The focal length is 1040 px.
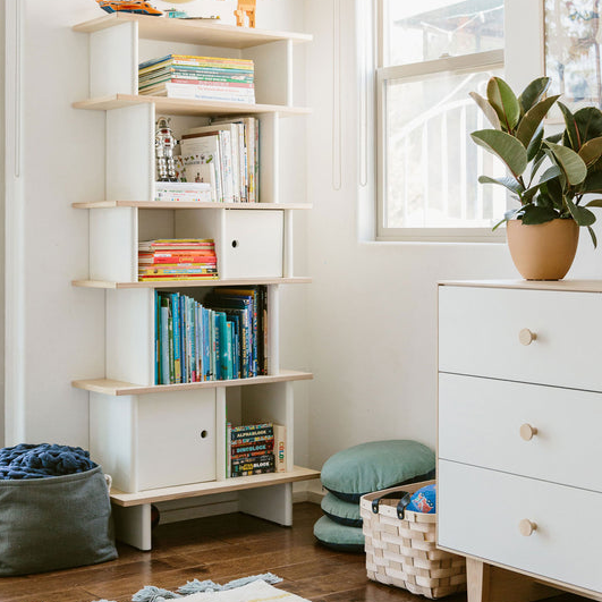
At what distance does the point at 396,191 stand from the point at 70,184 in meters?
1.14

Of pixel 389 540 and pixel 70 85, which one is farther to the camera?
pixel 70 85

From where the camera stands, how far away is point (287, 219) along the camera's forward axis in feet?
11.7

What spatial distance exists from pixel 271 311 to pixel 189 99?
76 cm

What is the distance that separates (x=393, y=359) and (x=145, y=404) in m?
0.88

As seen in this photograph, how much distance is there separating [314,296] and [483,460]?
57.6 inches

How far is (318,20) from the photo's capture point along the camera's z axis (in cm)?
393

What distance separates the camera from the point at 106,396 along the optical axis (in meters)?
3.42

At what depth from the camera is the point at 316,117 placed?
3938 mm

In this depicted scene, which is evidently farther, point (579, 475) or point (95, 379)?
point (95, 379)

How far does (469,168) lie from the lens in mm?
3426

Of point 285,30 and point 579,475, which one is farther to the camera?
point 285,30

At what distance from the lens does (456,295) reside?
271 centimetres

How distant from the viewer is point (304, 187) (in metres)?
4.00

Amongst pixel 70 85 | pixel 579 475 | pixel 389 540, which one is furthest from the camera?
pixel 70 85

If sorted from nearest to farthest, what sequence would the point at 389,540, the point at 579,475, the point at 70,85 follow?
1. the point at 579,475
2. the point at 389,540
3. the point at 70,85

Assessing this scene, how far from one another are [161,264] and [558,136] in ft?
4.27

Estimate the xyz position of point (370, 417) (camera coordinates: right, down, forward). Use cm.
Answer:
(25, 42, 371)

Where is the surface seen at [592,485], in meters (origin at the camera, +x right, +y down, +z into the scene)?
(0.66, 0.42, 2.35)

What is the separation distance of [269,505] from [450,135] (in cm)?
143

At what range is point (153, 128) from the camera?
323 cm

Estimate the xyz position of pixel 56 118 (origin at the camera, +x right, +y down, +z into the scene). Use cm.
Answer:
(-80, -60, 341)

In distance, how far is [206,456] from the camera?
343 cm
